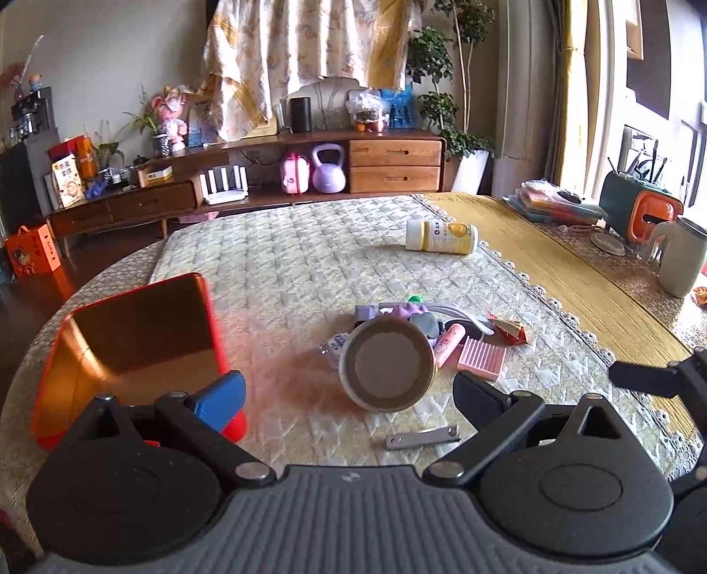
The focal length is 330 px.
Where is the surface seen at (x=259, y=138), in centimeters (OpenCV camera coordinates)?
(-50.3, -86.5, 164.4)

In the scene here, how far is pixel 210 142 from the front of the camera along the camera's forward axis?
1.649 metres

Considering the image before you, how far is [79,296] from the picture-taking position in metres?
0.418

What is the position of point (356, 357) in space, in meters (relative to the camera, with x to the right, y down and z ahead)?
(0.005, 0.050, 0.264)

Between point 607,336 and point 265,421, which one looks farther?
point 607,336

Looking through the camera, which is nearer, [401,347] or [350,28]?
[401,347]

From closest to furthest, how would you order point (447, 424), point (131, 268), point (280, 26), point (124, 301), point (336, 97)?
point (447, 424) → point (124, 301) → point (131, 268) → point (280, 26) → point (336, 97)

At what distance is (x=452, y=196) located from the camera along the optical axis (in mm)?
703

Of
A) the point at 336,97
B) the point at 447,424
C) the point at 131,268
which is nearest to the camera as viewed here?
the point at 447,424

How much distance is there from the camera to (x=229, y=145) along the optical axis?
1.587 metres

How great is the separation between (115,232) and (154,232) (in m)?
0.389

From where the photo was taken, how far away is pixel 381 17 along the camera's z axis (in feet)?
4.431

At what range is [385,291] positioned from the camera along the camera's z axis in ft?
1.326

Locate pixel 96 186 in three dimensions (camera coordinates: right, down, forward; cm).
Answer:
(-157.0, -66.9, 152.1)

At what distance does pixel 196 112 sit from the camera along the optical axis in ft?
5.192

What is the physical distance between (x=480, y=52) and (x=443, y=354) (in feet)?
6.405

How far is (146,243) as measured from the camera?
1655 millimetres

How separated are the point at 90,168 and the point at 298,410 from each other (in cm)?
228.9

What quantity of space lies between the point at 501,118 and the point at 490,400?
200.0 cm

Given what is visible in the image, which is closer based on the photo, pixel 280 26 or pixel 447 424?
pixel 447 424

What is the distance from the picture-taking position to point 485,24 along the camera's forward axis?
4.213 feet

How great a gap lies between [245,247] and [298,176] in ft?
4.105

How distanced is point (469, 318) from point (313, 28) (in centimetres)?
179.4
